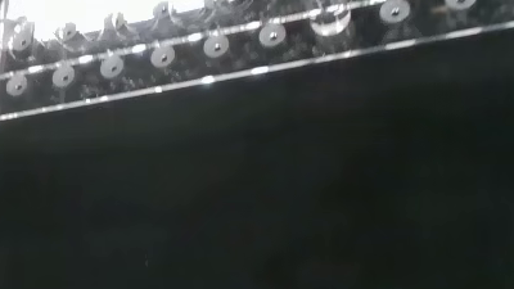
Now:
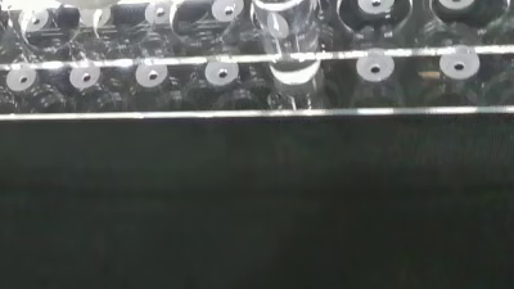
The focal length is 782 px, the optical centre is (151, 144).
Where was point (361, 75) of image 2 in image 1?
[385, 19]
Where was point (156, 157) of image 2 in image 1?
[230, 109]
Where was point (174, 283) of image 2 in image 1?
[261, 201]
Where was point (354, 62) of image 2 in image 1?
[377, 8]
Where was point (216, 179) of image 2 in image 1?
[281, 118]
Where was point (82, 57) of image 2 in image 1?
[161, 38]
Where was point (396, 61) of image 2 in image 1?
[411, 2]
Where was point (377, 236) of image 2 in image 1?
[415, 139]
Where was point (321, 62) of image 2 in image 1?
[352, 11]
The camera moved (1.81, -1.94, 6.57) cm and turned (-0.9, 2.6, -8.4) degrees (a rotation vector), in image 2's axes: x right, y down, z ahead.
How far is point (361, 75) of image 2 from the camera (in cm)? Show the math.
Match in image 1: (385, 19)
Lens distortion: small
With the camera's turn undone = (385, 19) rotated by (0.9, -2.6, 8.4) degrees = (364, 41)
Parallax in y = 41 - 75 = -34 px
Pixels from centre = 41 - 144 = -103 px
Depth = (focal length * move down - pixels from centre * move ahead) / parallax = (782 * (-1.94) - (-103) * 6.57) / (-34) = (-1517.08 - (-676.71)) / (-34) = -840.37 / (-34) = 24.7 cm
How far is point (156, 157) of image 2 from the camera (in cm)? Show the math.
Match in image 1: (230, 109)
Lens distortion: small
With the camera's turn undone = (230, 109) rotated by (0.9, -2.6, 8.4) degrees = (200, 106)
Parallax in y = 106 - 157 = -51 px
Pixels from centre = 106 - 144 = -38 px
Depth = (focal length * move down - pixels from centre * move ahead) / parallax = (782 * (-1.94) - (-38) * 6.57) / (-51) = (-1517.08 - (-249.66)) / (-51) = -1267.42 / (-51) = 24.9 cm
